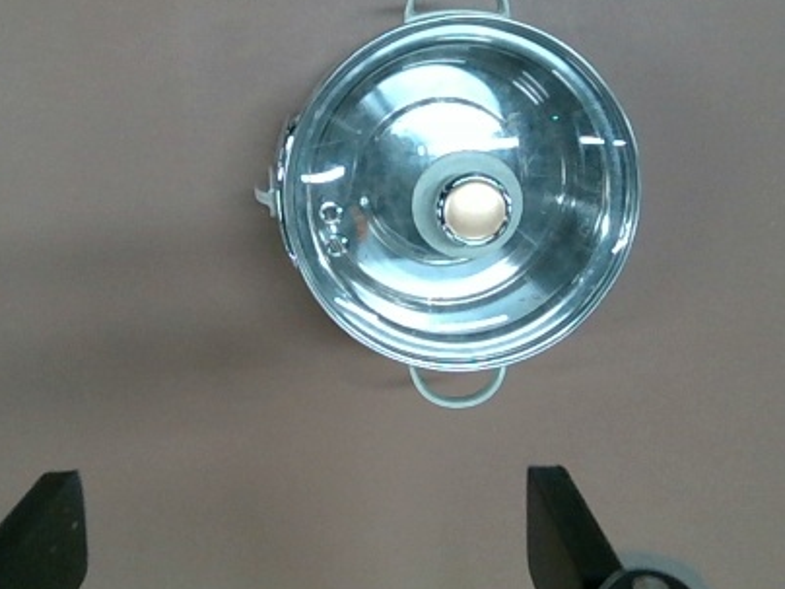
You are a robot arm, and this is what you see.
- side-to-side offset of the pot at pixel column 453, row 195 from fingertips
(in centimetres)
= 7.4 right
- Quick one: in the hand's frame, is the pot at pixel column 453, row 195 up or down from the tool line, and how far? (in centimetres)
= 3.2 up
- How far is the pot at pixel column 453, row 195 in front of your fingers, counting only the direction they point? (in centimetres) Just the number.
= 30.7
